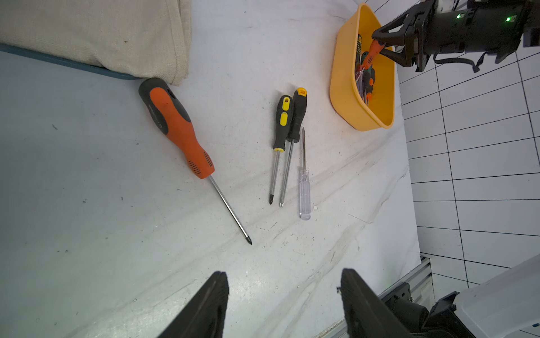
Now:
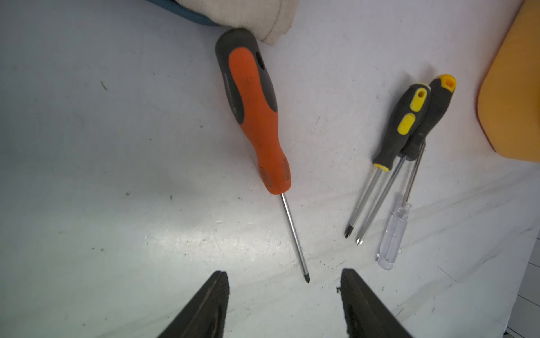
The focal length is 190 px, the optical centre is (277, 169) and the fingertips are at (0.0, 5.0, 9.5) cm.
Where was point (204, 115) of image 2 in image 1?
[138, 136]
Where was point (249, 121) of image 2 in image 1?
[172, 130]
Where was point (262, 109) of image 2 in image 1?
[179, 121]
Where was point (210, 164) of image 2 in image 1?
[149, 168]
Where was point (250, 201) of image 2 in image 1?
[188, 190]
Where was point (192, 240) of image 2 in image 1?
[146, 228]
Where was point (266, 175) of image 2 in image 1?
[194, 165]
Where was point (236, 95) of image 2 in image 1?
[159, 115]
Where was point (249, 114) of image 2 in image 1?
[171, 126]
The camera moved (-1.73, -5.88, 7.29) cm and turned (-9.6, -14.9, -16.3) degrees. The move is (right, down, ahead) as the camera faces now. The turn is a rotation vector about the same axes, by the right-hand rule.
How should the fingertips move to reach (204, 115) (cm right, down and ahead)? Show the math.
Same point in image 1: (138, 136)
Lens distortion: small
Without the rotation = (138, 136) rotated by (9.6, 14.9, 16.3) degrees = (214, 80)
Disparity in y = 80 - 115 = -35 px
Pixels from centre = 80 - 169 = -89 px
Depth = (focal length × move down - pixels from centre × move ahead) / disparity = (190 × (-5.88) - (-89) × 7.29) / (-35) = (-1117.2 - (-648.81)) / (-35) = -468.39 / (-35) = 13.4 cm
Right of the camera ≈ -5.2 cm
Down from the camera ≈ -3.6 cm
Offset = (right, down, depth) - fingertips = (-5.2, -3.6, 13.4) - (0.0, 5.0, 9.5) = (-5.2, -8.6, 3.9) cm
Is that point where the fingertips would close? no
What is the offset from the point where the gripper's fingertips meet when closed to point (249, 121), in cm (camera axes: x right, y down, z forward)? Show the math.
Same point in image 1: (172, 130)
Lens distortion: small
Without the rotation = (172, 130) rotated by (9.6, 14.9, 16.3) degrees = (243, 80)
Disparity in y = 80 - 121 = -41 px
Pixels from centre = 80 - 169 = -89 px
Depth = (focal length × move down - pixels from centre × move ahead) / disparity = (190 × (-5.88) - (-89) × 7.29) / (-41) = (-1117.2 - (-648.81)) / (-41) = -468.39 / (-41) = 11.4 cm
Right of the camera ≈ -1.7 cm
Down from the camera ≈ -2.7 cm
Offset = (right, down, depth) - fingertips = (-1.7, -2.7, 11.4) - (0.0, 5.0, 9.5) = (-1.7, -7.7, 1.9) cm
Is that point where the fingertips would close? no
